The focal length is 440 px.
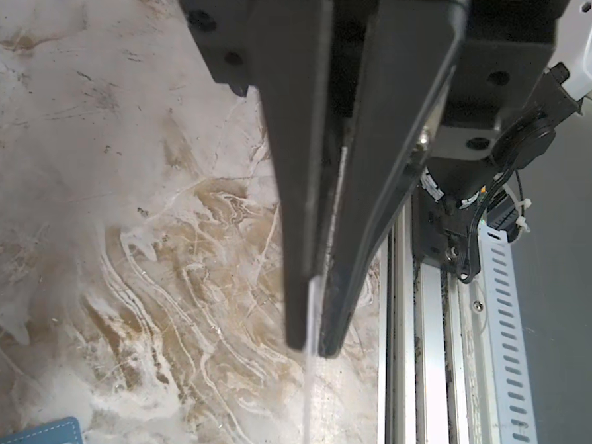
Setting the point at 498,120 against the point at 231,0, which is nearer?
the point at 231,0

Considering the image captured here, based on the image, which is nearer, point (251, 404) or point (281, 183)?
point (281, 183)

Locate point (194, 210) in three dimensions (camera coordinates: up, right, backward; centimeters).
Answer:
(0.6, -8.0, -35.5)

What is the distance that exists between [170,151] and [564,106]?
31.2 centimetres

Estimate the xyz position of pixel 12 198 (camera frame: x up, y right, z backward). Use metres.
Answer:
(0.013, -0.192, -0.310)

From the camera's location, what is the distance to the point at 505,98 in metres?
0.147

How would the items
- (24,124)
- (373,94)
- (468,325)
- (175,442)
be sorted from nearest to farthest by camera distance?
(373,94), (175,442), (24,124), (468,325)

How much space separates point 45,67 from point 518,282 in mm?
463

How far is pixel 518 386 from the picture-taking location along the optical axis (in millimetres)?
377

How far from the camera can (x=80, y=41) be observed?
40.4cm

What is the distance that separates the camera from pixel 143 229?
331 mm

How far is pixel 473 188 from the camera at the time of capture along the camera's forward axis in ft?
1.458

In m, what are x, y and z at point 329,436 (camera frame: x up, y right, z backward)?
(-0.141, 0.023, -0.298)

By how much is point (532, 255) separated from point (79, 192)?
1.436 feet

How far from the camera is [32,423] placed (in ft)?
0.800

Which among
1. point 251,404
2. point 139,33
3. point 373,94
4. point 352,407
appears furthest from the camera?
point 139,33

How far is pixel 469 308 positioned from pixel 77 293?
1.069 feet

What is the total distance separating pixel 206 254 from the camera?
0.339m

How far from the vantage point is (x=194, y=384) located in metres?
0.285

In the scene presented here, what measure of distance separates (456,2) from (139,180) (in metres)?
0.290

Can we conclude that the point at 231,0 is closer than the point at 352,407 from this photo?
Yes

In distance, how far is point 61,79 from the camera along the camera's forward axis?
376 mm
